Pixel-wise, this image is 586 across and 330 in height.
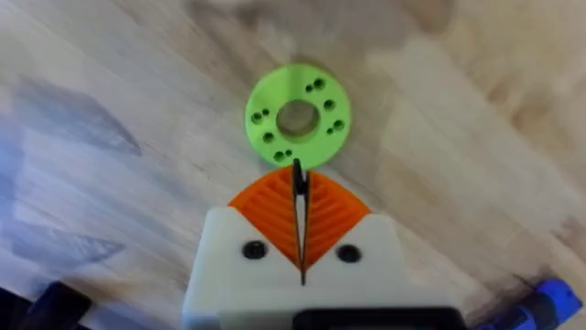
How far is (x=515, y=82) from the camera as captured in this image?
29.7 centimetres

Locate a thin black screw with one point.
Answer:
(299, 181)

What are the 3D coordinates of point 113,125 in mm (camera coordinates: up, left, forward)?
(30, 159, 290)

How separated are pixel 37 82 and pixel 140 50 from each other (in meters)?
0.090

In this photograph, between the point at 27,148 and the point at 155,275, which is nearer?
the point at 27,148

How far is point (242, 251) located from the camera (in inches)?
5.33

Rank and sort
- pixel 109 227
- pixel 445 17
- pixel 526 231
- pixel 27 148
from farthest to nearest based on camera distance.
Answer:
1. pixel 526 231
2. pixel 109 227
3. pixel 27 148
4. pixel 445 17

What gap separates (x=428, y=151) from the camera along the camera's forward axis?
31.9 cm

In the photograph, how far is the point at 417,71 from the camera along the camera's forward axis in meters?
0.287

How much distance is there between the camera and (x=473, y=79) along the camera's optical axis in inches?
11.54

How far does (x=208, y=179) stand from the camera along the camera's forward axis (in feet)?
1.037

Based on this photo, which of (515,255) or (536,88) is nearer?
(536,88)

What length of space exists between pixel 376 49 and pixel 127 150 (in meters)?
0.235

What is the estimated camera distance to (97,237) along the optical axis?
333mm

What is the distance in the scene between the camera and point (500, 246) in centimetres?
36.8

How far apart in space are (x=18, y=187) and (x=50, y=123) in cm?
7.5

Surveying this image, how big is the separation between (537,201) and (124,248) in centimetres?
42.7

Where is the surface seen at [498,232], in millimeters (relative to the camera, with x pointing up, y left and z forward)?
(-78, -218, 361)
